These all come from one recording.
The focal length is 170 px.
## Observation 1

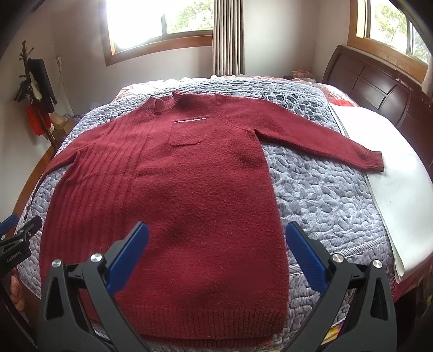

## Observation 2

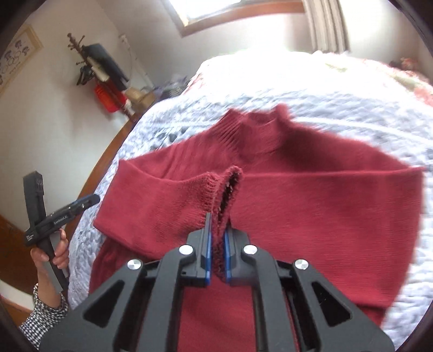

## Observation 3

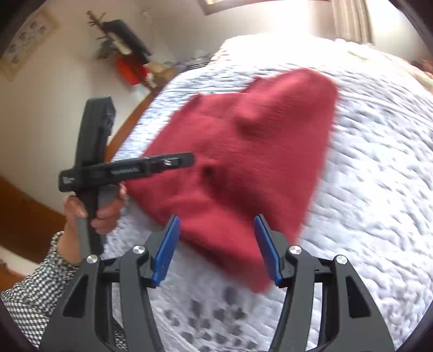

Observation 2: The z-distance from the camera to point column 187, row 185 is 6.6 inches.
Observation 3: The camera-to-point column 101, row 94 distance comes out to 59.1 inches.
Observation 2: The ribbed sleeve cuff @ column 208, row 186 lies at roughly 6.0 inches from the camera.
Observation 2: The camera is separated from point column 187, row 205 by 6.2 inches.
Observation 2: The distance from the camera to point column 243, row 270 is 2.7 inches.
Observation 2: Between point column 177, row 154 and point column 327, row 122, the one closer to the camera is point column 327, row 122.
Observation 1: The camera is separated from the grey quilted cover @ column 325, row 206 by 9.8 inches.
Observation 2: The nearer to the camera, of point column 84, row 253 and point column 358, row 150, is point column 358, row 150.
